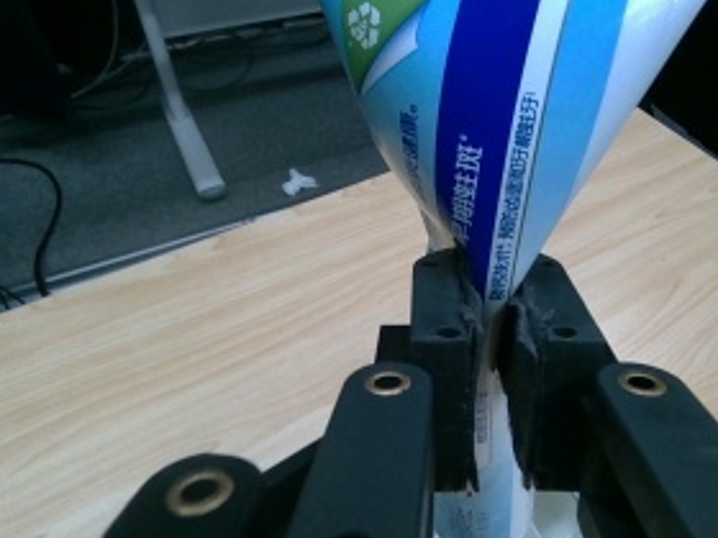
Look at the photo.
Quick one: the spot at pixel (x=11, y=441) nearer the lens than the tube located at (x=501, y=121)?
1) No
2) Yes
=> 1)
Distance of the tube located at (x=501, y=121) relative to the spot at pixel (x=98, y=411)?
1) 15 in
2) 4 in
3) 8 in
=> 1)
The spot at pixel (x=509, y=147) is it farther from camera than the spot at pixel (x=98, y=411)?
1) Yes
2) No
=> 2)
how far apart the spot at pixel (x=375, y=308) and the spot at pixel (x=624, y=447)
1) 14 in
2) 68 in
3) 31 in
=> 1)
